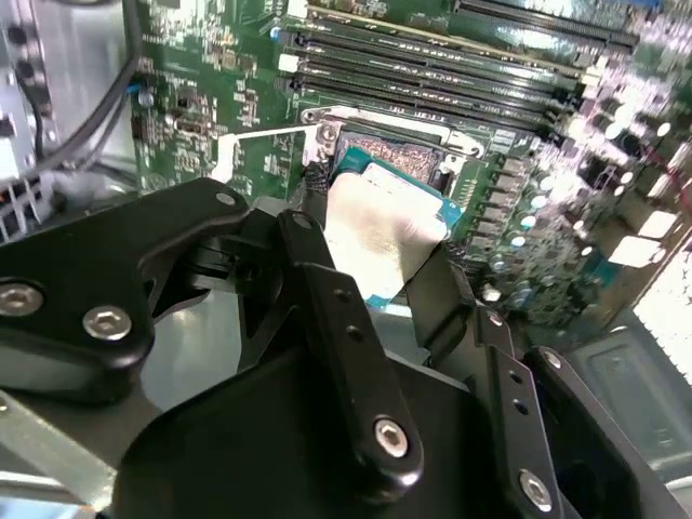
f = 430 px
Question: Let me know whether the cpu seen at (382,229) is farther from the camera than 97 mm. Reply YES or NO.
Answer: YES

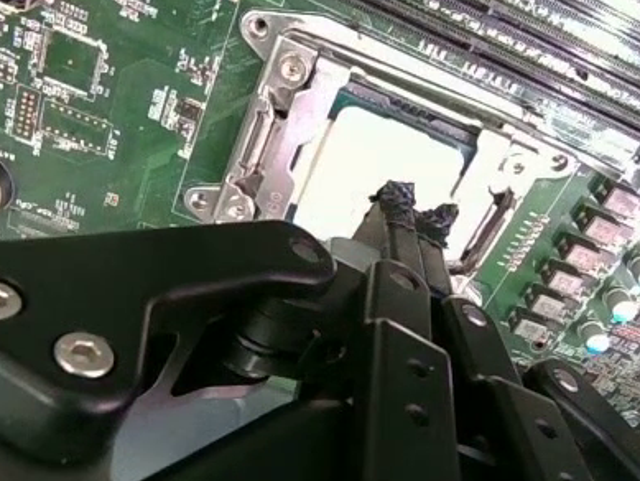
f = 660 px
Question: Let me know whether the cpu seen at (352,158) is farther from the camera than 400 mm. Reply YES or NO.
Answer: NO

